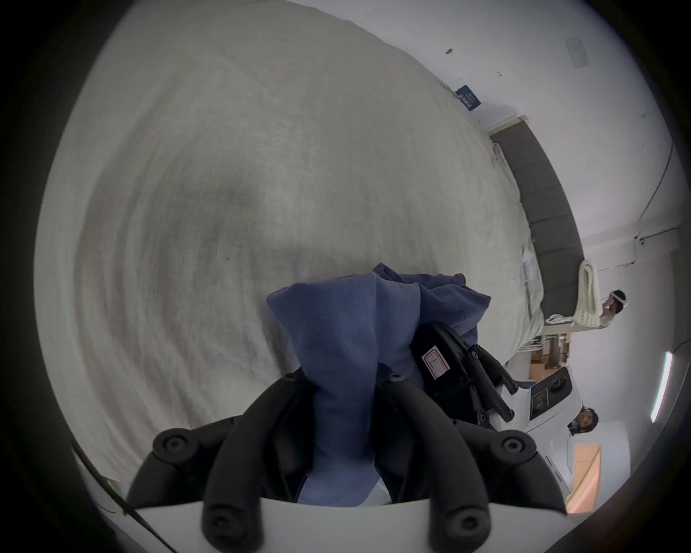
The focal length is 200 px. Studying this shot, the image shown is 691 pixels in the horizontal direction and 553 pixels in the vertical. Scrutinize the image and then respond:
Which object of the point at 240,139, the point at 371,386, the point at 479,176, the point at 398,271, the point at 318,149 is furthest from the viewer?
the point at 479,176

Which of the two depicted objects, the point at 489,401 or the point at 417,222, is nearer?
the point at 489,401

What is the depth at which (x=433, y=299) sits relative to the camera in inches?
5.73

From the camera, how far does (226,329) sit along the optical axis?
0.097m

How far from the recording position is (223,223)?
0.102 metres

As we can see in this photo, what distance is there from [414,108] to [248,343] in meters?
0.435

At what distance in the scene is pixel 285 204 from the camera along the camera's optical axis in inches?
4.96

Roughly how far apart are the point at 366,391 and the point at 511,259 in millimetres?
627

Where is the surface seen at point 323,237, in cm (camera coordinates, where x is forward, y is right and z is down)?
(13.9, -1.5, -2.7)

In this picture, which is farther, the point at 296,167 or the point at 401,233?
the point at 401,233

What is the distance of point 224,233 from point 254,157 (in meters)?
0.059

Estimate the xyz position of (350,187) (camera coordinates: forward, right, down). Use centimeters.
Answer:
(16.0, 0.4, -7.5)

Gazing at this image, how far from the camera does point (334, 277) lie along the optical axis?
14.1cm

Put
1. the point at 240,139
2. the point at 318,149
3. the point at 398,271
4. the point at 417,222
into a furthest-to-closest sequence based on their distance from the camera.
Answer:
the point at 417,222 → the point at 398,271 → the point at 318,149 → the point at 240,139

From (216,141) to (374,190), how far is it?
0.451 feet

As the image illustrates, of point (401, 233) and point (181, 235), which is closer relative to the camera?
point (181, 235)

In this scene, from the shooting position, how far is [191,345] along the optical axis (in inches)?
3.32

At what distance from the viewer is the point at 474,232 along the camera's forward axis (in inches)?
12.17

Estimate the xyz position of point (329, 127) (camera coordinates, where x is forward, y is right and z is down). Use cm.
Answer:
(15.6, -1.5, -13.8)

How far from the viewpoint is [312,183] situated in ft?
0.458

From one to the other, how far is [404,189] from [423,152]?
4.42 inches

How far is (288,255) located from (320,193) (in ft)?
0.182

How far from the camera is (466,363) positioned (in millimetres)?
121
